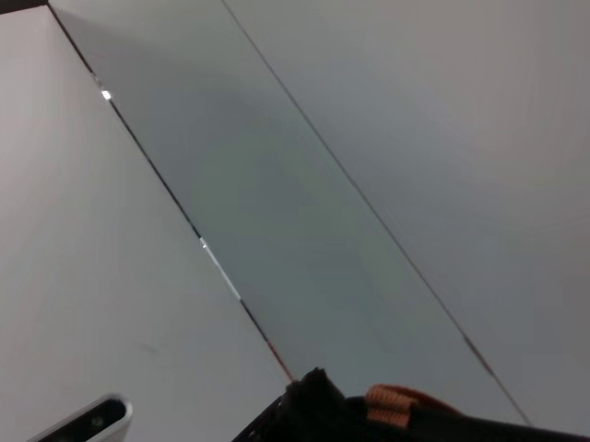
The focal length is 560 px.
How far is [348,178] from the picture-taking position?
62.1 centimetres

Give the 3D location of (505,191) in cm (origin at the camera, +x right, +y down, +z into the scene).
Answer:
(17.4, -2.6, 47.8)

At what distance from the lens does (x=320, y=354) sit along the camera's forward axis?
0.812m

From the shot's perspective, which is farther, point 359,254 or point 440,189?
point 359,254

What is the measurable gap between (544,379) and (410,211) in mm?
201

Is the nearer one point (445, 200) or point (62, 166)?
point (445, 200)

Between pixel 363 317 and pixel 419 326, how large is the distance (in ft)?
0.300

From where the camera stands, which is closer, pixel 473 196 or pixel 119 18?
pixel 473 196

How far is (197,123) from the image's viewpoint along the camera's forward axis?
0.818 m

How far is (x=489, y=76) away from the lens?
448 mm

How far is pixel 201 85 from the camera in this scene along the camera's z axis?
773mm

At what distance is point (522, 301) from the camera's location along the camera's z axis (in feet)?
1.675

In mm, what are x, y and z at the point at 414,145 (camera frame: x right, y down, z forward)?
(108, -73, 533)

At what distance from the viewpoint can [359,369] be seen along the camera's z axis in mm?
751

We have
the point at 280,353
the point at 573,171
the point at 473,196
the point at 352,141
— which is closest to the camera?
the point at 573,171

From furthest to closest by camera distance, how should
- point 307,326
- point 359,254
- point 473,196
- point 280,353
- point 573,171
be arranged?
point 280,353
point 307,326
point 359,254
point 473,196
point 573,171

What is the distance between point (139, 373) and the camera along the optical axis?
2.728 ft

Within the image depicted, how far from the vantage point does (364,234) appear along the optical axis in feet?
2.094

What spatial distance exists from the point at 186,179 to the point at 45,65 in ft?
1.139

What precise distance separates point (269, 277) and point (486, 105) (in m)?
0.463

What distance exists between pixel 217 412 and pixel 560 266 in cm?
56.7

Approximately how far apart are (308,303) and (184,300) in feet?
0.749

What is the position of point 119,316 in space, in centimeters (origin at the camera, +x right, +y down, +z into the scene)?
(-27.7, 14.3, 85.6)
